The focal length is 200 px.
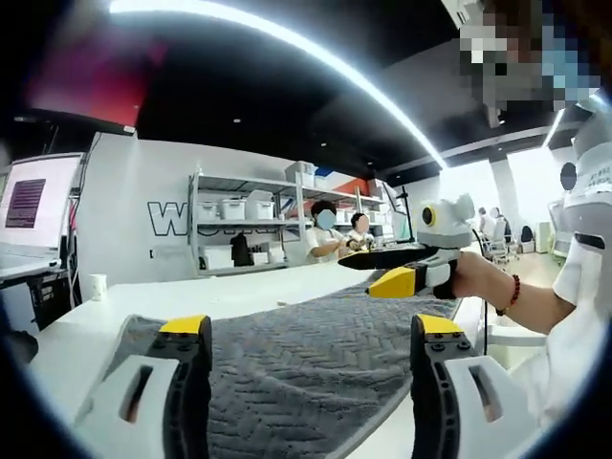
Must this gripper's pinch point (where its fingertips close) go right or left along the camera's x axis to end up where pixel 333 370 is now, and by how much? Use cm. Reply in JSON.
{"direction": "right", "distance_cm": 2.7}

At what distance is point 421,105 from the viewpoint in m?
2.584

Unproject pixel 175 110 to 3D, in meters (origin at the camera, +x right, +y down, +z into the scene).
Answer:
(-1.813, -1.607, 1.940)

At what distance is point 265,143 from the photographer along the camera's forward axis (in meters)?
3.202

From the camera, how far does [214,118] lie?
236.6 centimetres

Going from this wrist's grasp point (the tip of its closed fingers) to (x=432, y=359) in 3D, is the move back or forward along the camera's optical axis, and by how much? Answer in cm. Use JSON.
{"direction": "back", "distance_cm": 6.5}

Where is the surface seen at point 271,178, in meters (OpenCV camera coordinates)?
(-0.671, -0.893, 3.449)

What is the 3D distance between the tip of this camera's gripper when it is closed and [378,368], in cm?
12.3

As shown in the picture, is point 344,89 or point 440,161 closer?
point 344,89

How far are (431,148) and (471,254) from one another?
4267 mm

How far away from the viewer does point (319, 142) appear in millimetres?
3529

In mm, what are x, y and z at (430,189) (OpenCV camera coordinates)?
(3518, -1133, 5018)

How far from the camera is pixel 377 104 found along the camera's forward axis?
8.582 feet

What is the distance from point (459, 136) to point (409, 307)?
4.955 m

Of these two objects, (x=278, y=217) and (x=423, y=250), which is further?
(x=278, y=217)

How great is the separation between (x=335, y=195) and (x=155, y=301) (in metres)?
3.458

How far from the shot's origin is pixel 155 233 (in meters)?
2.094

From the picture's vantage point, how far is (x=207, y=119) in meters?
2.331

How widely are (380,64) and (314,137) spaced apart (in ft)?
5.844

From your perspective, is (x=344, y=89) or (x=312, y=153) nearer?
(x=344, y=89)

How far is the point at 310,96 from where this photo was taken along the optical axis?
7.833 ft

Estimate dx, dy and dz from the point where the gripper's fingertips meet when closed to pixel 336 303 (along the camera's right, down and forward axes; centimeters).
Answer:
(6.3, 11.7, 30.7)

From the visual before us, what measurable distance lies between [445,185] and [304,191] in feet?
13.971

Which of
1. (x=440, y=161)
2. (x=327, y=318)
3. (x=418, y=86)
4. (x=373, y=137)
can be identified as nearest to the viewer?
(x=327, y=318)

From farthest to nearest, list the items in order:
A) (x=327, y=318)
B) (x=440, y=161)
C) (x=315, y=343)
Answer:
(x=440, y=161), (x=327, y=318), (x=315, y=343)

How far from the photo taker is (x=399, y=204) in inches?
85.50

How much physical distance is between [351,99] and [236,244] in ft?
8.747
